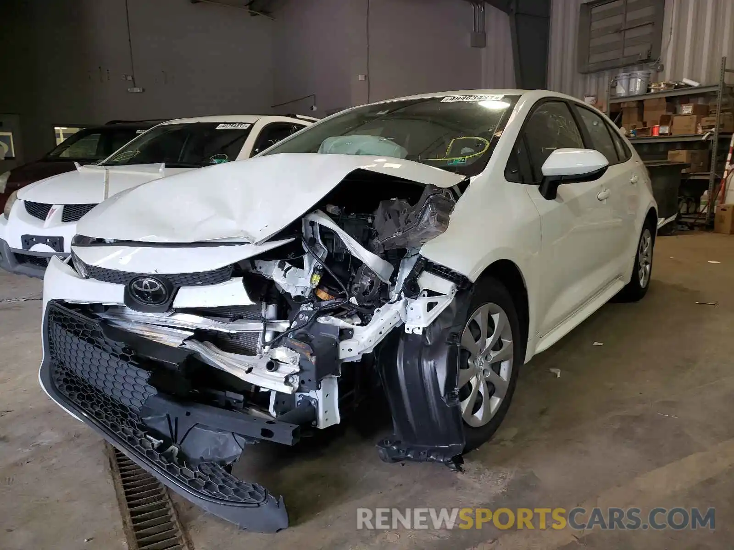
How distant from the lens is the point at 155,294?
179cm

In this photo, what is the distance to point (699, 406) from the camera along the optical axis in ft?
8.14

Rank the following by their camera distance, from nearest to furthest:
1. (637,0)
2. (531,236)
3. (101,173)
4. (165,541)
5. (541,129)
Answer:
(165,541) → (531,236) → (541,129) → (101,173) → (637,0)

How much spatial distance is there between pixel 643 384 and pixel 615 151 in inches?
58.2

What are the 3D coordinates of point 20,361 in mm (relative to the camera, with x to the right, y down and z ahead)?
(-1978, 494, 3156)

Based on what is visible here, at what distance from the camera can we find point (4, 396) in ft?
8.96

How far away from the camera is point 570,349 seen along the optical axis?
323 centimetres

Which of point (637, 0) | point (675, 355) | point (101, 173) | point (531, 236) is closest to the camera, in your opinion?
point (531, 236)

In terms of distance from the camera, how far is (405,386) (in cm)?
181

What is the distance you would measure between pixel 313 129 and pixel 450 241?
1484 millimetres

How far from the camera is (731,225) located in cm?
746

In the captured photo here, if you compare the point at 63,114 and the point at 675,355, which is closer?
the point at 675,355

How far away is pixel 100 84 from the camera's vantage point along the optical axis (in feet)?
34.6

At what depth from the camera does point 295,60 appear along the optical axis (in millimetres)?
11750

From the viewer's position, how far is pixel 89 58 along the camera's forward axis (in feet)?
34.2

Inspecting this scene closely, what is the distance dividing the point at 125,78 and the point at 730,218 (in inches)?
418

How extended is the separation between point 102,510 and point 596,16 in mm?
10573

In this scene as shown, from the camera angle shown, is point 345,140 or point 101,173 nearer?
point 345,140

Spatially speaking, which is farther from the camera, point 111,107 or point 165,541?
point 111,107

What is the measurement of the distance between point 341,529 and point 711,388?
6.54ft

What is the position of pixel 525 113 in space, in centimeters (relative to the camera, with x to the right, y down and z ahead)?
(71, -72, 248)

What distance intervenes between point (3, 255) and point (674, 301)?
16.3ft

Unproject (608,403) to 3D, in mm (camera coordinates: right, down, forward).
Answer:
(1113, 590, 2541)
